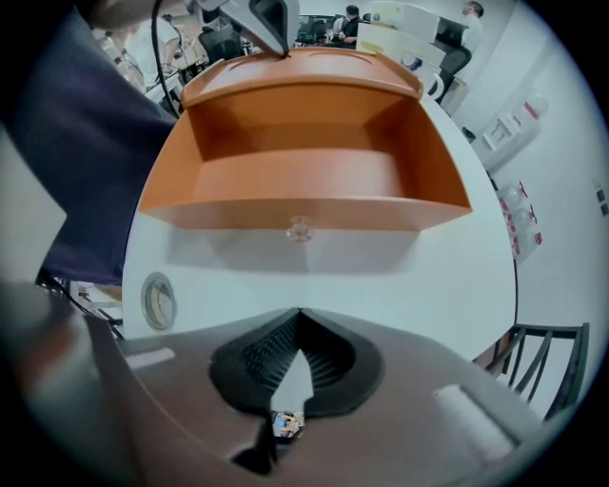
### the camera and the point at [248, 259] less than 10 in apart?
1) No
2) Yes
2)

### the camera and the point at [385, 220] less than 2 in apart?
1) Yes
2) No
2)

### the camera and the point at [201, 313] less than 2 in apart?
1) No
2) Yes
1)

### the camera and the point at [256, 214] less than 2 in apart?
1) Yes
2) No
2)

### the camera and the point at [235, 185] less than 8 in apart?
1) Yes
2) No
1)

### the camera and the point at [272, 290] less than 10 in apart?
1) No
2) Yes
2)

